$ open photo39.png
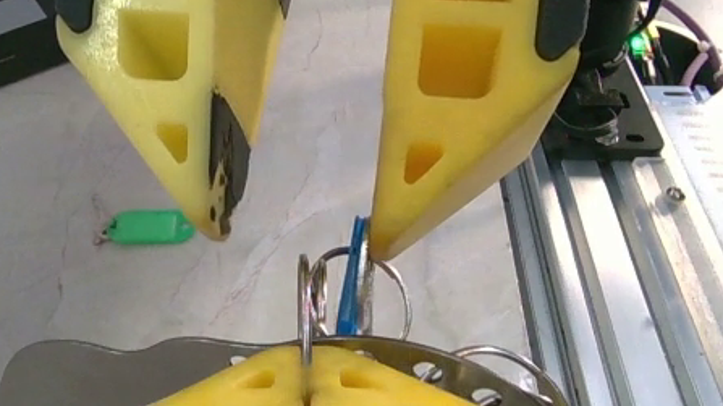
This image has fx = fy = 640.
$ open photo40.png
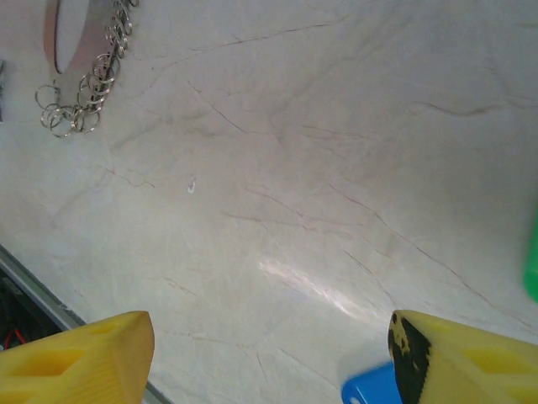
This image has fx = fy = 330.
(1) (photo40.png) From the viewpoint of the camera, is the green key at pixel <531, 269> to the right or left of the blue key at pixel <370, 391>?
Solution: right
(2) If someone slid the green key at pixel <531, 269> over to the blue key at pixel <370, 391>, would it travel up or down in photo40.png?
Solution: down
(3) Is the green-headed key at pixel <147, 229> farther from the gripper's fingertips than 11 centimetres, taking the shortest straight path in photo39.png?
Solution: Yes.
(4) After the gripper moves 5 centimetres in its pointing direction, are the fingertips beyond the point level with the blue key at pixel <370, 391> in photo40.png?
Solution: Yes.
